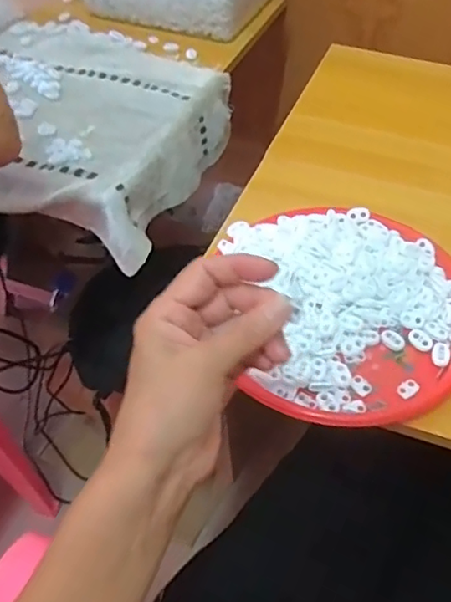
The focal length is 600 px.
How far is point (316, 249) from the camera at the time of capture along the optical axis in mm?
538

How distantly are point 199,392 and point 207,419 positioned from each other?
15mm

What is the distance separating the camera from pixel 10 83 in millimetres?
776

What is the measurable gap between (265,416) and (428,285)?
15.17 inches

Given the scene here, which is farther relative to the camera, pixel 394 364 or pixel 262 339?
pixel 394 364

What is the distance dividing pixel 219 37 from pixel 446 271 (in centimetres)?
52.1

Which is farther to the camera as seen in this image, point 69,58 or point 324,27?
point 324,27

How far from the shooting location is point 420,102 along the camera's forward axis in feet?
2.308

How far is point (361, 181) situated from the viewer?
674 millimetres

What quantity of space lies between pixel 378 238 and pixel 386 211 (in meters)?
0.113

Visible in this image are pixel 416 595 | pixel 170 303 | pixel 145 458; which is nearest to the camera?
pixel 145 458

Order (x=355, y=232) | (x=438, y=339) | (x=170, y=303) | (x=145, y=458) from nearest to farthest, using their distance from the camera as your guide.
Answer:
(x=145, y=458) → (x=170, y=303) → (x=438, y=339) → (x=355, y=232)

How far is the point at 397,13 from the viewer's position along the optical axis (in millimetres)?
954

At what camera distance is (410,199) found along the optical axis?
0.657 meters

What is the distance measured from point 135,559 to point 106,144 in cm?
51.1

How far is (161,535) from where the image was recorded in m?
0.313

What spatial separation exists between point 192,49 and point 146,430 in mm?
684

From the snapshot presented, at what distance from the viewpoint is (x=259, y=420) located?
0.845m

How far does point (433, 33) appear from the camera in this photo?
952mm

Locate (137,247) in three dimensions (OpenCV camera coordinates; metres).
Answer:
(-0.097, -0.060, 0.680)

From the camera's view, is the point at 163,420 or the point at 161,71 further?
the point at 161,71

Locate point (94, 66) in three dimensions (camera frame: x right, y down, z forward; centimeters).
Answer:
(-17.2, -31.0, 80.5)

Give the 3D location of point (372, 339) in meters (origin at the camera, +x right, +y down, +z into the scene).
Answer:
(0.127, 0.034, 0.508)
